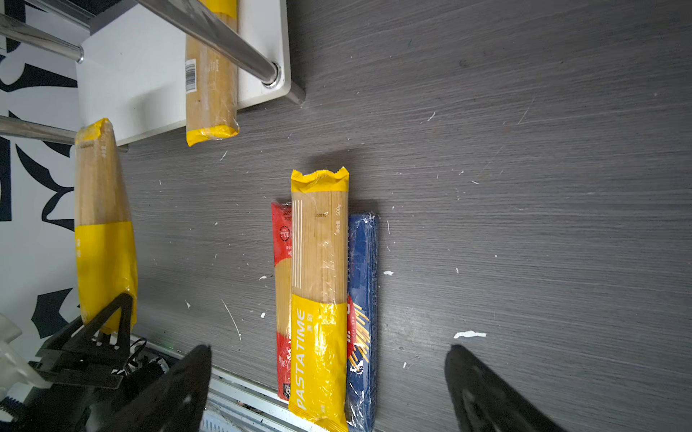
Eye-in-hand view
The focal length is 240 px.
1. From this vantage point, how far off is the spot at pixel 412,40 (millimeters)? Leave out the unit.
304
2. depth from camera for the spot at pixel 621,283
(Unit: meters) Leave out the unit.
0.235
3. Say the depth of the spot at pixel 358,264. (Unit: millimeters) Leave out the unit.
314
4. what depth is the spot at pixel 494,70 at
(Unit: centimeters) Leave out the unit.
27.0
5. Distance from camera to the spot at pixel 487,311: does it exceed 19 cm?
Yes.
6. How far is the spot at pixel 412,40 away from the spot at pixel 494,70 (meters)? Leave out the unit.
0.103
